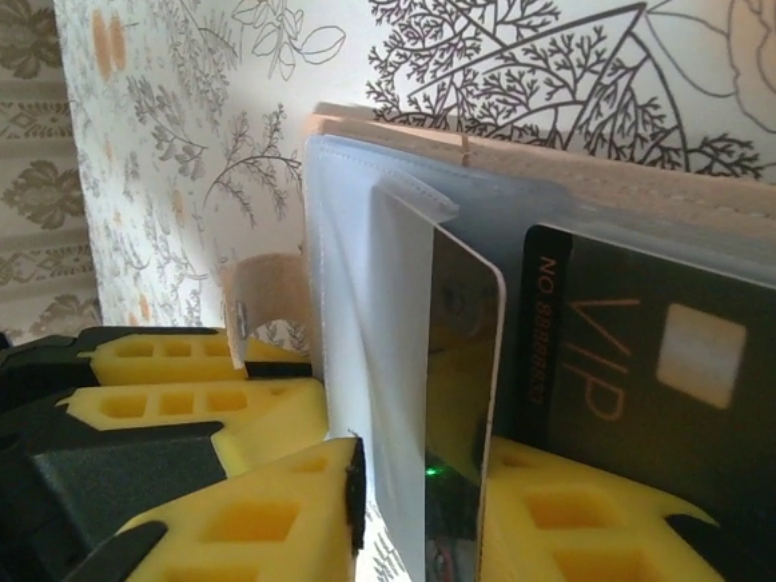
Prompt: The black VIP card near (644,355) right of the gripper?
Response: yes

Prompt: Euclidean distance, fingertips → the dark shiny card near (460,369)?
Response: 1.9 centimeters

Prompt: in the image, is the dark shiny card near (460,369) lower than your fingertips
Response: no

